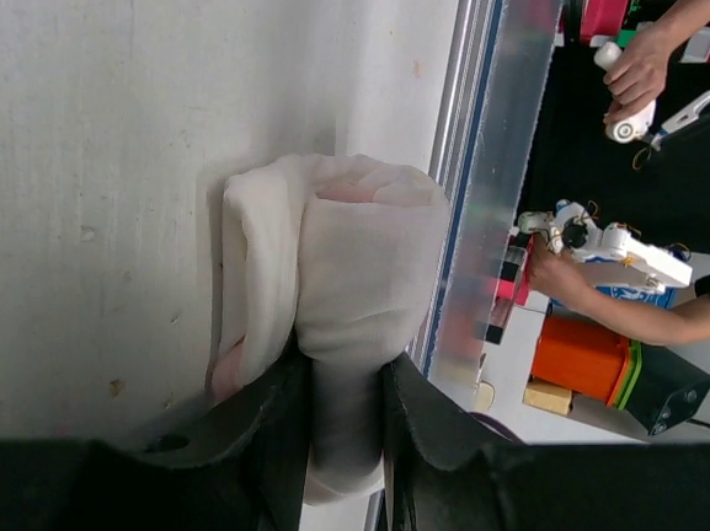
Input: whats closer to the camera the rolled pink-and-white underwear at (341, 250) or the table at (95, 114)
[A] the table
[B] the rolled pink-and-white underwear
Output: [A] the table
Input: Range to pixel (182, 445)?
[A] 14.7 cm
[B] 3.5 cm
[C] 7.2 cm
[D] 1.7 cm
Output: [C] 7.2 cm
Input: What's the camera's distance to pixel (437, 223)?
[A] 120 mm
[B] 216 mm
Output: [A] 120 mm
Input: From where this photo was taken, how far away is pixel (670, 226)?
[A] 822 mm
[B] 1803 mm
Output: [A] 822 mm
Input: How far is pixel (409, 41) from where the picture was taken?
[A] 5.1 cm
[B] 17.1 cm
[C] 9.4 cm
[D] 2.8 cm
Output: [B] 17.1 cm
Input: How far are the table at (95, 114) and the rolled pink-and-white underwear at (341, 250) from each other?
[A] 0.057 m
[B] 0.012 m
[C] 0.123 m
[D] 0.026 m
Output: [A] 0.057 m
